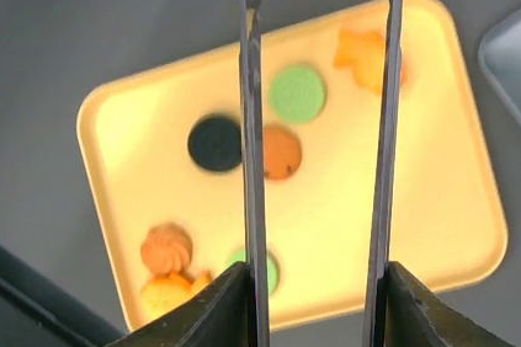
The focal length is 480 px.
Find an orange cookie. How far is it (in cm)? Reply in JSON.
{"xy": [165, 250], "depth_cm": 38.1}
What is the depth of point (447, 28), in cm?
35.9
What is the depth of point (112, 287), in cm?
40.4
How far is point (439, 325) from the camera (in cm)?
9.4
